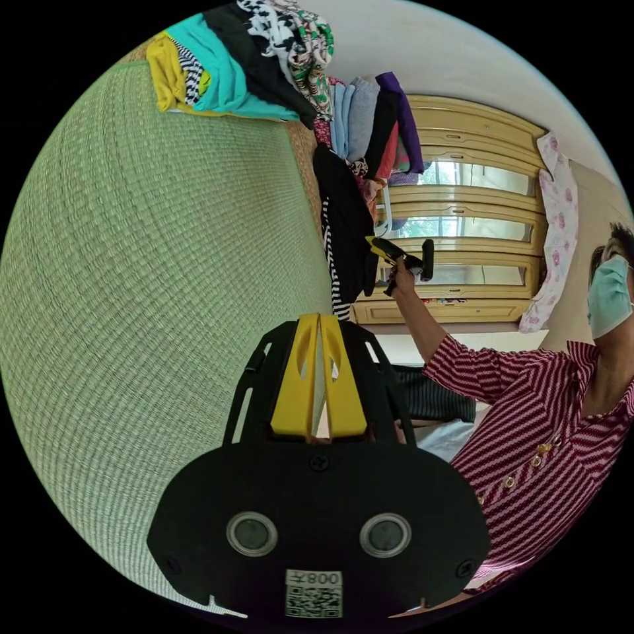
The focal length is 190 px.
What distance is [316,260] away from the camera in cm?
41.1

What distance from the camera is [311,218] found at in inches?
14.60
